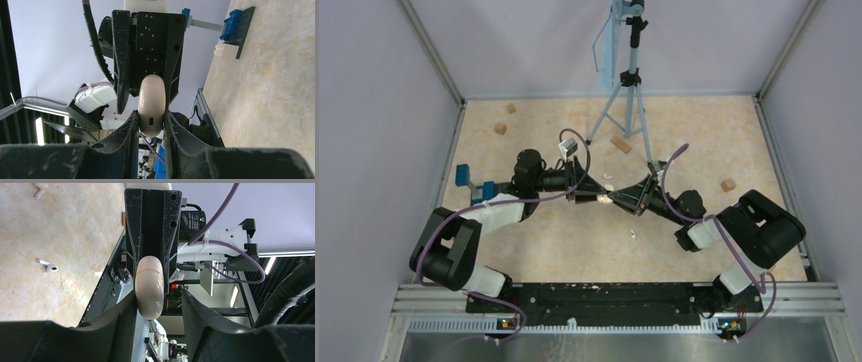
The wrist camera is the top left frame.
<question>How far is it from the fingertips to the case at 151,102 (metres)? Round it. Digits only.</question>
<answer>0.03</answer>
